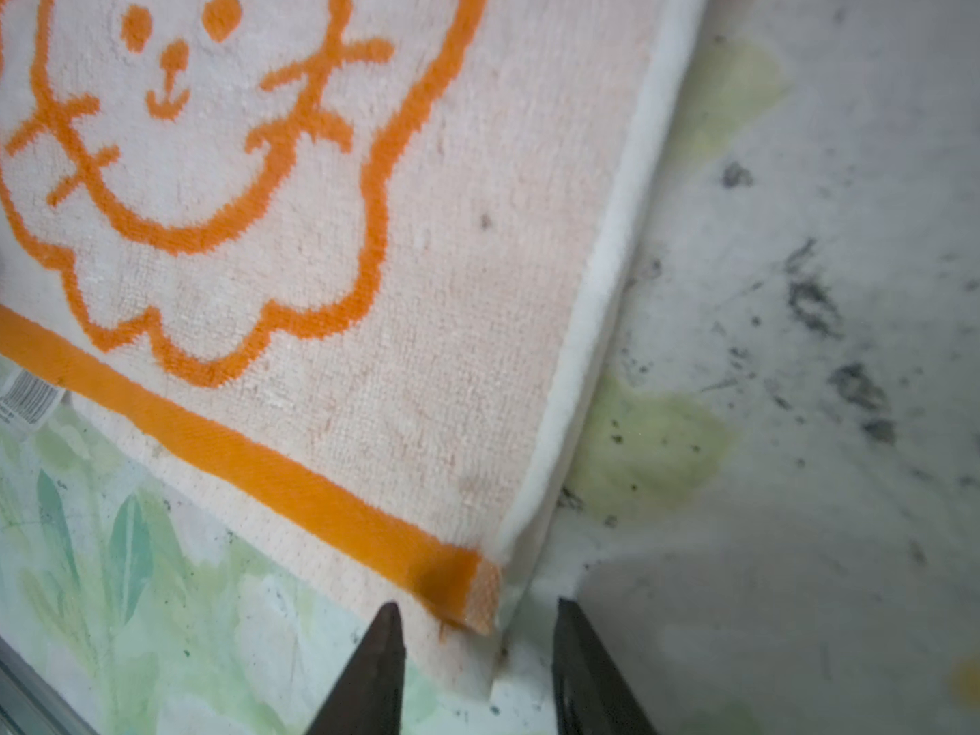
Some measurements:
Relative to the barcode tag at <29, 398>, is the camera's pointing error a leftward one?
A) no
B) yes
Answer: A) no
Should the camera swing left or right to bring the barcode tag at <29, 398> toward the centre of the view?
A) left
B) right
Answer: A) left
